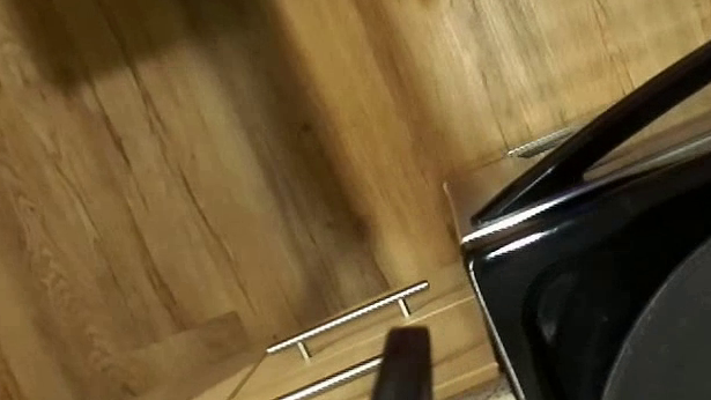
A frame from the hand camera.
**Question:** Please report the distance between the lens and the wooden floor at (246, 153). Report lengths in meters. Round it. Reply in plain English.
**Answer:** The distance from the camera to the wooden floor at (246, 153) is 1.3 meters.

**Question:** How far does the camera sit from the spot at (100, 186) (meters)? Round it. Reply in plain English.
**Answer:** From where the picture was taken, the spot at (100, 186) is about 1.4 meters away.

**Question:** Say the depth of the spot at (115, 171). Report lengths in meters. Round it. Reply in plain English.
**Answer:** Relative to the camera, the spot at (115, 171) sits at a depth of 1.4 meters.

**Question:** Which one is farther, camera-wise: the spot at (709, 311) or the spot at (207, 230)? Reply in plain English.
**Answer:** Seen from the camera, of the spot at (709, 311) and the spot at (207, 230) the further one is the spot at (207, 230).

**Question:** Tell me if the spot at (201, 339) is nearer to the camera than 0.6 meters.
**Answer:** No.

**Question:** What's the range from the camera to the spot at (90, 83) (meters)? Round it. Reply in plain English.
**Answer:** The distance between the lens and the spot at (90, 83) is 1.4 meters.

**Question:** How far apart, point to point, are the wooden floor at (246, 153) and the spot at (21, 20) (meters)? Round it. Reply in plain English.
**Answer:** From the wooden floor at (246, 153) to the spot at (21, 20) it is 0.4 meters.

